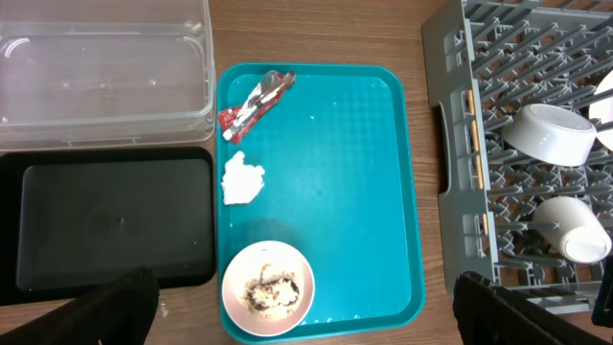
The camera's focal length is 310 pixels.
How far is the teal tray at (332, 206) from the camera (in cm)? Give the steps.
Actual size ≈ 30.3 cm
Edges: (217, 205), (414, 193)
Size in the image = sqrt((414 - 217)^2 + (205 - 193)^2) = 197 px
Distance = focal length * actual size / size in the image = 310 * 30.3 / 197 = 47.7 cm
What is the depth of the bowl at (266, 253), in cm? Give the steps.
Actual size ≈ 12.1 cm
Edges: (234, 322), (302, 255)
Size in the image = sqrt((302 - 234)^2 + (322 - 255)^2) = 95 px
Distance = focal length * actual size / size in the image = 310 * 12.1 / 95 = 39.5 cm
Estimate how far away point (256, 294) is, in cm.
41.9
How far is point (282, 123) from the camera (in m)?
0.491
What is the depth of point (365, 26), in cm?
54.6
